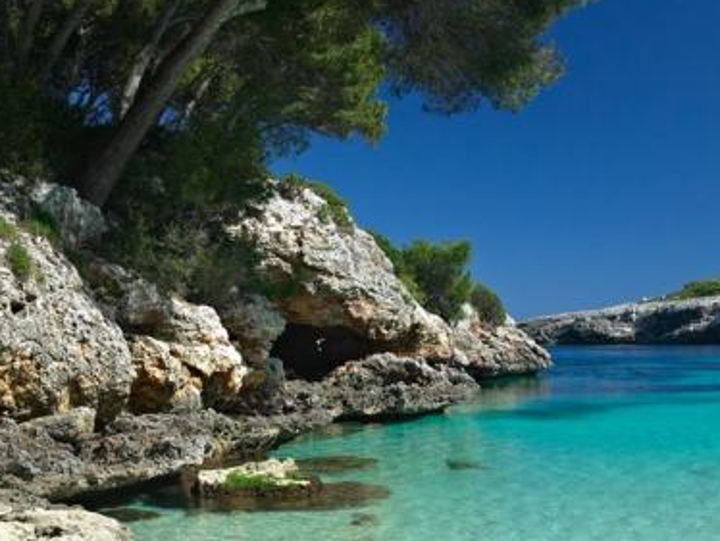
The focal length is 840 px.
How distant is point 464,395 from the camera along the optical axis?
80.9 feet

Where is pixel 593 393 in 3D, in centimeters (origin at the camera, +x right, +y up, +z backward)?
(784, -416, -2792)

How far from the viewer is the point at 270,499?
9.88 metres

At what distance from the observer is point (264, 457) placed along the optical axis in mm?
14193

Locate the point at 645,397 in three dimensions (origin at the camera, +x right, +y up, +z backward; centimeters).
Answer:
(897, -401, -2613)

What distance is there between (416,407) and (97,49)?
36.8ft

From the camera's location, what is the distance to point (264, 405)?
17.1 metres

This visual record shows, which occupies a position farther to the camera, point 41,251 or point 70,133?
point 70,133

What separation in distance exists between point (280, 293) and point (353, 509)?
11291 millimetres

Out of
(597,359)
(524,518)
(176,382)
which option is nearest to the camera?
(524,518)

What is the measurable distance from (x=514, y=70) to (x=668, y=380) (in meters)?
21.0

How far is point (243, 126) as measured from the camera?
17.8 meters

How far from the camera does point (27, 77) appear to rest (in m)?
13.8

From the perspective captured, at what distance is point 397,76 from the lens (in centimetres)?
1796

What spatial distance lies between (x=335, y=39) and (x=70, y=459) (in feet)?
34.1

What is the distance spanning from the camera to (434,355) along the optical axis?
2670cm

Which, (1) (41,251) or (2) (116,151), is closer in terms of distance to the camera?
(1) (41,251)

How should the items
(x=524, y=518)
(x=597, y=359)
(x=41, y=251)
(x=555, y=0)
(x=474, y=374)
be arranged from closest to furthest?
1. (x=524, y=518)
2. (x=41, y=251)
3. (x=555, y=0)
4. (x=474, y=374)
5. (x=597, y=359)

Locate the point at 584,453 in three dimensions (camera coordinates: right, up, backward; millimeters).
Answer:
(3848, -3152, -14233)

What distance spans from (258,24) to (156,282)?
5735 mm

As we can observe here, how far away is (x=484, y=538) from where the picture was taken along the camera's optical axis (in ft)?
27.4

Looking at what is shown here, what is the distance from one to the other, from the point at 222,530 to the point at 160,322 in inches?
226

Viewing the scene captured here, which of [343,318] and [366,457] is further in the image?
[343,318]
